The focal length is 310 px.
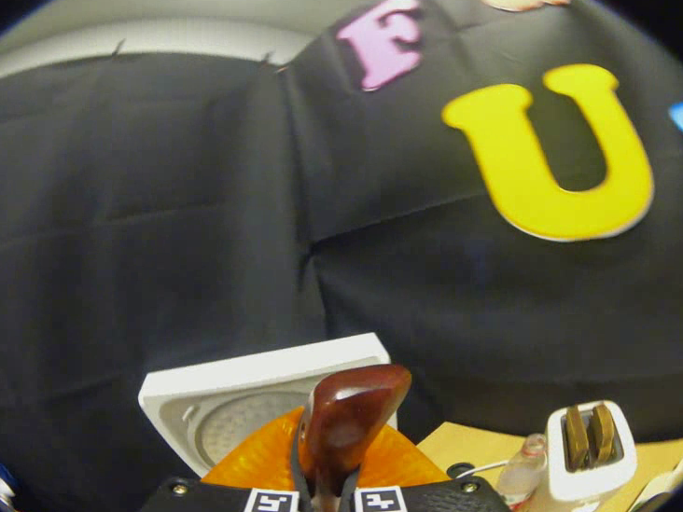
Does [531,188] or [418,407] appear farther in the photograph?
[418,407]

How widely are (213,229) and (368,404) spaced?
0.866m

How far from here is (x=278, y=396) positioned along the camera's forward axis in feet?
0.728

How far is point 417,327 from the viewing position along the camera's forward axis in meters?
0.552

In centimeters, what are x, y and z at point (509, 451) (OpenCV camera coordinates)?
(35.9, 43.7, 40.7)

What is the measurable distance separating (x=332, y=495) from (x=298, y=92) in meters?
0.886

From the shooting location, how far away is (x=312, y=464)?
2.95 inches

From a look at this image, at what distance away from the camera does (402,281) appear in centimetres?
57.6

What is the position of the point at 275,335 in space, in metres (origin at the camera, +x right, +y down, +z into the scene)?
(-0.171, 0.234, 0.739)

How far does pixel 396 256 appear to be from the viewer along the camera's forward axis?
0.581 m

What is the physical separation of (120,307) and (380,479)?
0.870 meters

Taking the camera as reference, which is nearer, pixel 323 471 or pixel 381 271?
pixel 323 471

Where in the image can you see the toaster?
(587, 459)

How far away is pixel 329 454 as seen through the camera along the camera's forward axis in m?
0.073

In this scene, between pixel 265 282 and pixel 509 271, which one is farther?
pixel 265 282

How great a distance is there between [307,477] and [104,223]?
897 mm

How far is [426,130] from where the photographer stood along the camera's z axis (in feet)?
1.635

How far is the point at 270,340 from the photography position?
2.459 ft

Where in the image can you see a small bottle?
[522, 483]
